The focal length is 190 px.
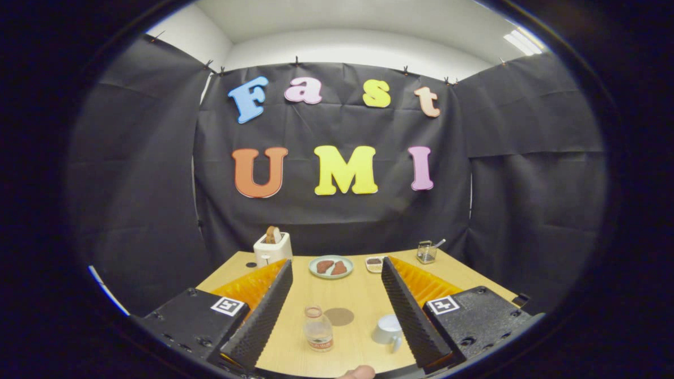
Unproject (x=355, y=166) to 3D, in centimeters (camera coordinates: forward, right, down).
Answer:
(100.8, 9.9, -14.6)

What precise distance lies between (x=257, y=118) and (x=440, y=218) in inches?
53.28

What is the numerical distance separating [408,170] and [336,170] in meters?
0.44

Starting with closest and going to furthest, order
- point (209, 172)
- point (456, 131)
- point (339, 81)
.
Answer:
point (209, 172)
point (339, 81)
point (456, 131)

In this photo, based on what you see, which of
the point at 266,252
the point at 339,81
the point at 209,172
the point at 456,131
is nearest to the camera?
the point at 266,252

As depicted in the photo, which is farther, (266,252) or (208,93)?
(208,93)

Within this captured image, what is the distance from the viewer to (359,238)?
1.00 m

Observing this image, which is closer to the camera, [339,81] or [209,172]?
[209,172]

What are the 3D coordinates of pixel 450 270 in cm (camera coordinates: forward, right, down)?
(65.6, 51.9, 42.3)

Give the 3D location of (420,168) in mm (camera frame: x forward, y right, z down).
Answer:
(1062, 518, -150)

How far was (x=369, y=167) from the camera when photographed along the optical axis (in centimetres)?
102.0

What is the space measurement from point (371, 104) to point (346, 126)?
0.829 ft

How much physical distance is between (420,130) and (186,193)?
4.890 ft

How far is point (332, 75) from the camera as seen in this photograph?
3.267 feet

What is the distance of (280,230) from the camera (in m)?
0.93

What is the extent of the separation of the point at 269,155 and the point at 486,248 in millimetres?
1549

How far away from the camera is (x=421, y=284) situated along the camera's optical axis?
3.68 inches

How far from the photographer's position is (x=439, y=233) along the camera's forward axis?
1091mm

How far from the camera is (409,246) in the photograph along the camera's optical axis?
1058 mm

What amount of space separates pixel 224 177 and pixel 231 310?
102.7 cm

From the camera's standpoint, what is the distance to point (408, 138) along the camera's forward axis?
1.06 meters

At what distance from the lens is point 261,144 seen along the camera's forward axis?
0.94 meters

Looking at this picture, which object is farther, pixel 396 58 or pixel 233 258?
pixel 396 58
